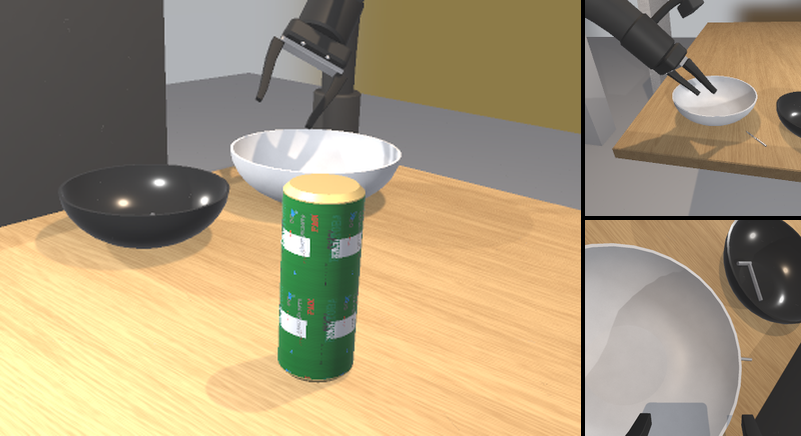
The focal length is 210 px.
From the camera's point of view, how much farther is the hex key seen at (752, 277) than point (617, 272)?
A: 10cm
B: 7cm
A
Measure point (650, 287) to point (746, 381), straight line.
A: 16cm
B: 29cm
A
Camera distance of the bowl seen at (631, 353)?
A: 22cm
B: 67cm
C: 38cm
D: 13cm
A
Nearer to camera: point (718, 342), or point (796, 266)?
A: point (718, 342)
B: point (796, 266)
A
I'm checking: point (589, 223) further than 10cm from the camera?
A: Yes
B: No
A
